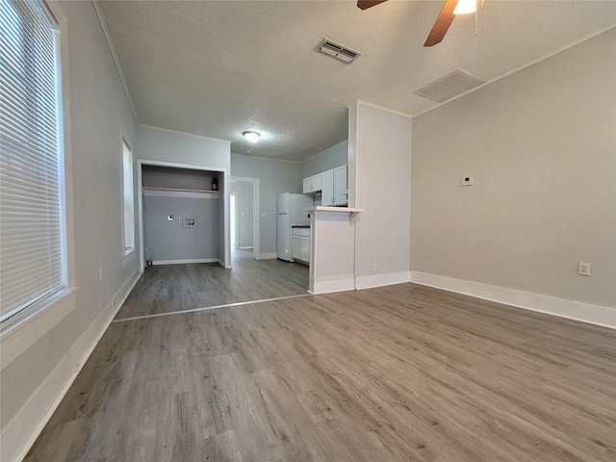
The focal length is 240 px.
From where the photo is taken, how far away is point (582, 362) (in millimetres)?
1588

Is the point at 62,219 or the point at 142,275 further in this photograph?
the point at 142,275

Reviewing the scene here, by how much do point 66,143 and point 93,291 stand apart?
3.39 ft

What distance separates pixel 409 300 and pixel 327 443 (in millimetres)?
2221

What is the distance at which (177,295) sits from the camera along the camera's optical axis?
3.03 m

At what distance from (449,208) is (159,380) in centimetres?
361

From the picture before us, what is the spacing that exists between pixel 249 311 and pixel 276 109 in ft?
9.18

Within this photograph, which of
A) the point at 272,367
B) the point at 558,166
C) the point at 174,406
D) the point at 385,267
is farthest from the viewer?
the point at 385,267

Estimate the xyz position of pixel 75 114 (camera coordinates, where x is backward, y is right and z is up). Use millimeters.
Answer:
(-1501, -1440, 725)

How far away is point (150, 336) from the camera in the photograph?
1927 mm

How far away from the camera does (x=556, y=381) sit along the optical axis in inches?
54.9

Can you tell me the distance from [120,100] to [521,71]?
4.45 metres

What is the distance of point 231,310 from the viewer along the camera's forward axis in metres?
2.54

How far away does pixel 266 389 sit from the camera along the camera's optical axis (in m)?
1.32

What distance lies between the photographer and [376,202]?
355 centimetres

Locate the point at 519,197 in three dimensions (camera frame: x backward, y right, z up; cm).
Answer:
(-267, 233, 37)

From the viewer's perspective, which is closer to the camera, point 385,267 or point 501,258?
point 501,258

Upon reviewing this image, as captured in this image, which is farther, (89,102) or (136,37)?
(136,37)

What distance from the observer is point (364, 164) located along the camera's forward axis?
11.2ft

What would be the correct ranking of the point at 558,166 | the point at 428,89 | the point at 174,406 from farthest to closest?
the point at 428,89 → the point at 558,166 → the point at 174,406

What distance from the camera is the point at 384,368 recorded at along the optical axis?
1.53m

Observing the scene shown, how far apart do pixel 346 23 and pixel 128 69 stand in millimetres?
2348

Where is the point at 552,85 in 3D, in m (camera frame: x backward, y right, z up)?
(-2.41, 2.44, 1.45)
